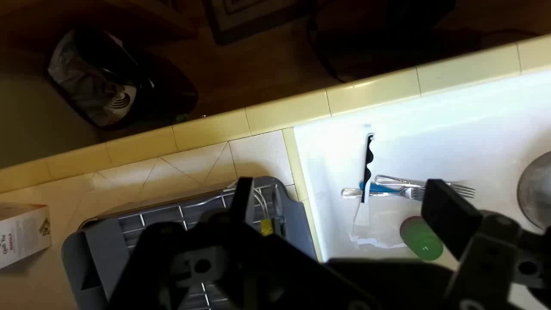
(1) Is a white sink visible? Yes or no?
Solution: Yes.
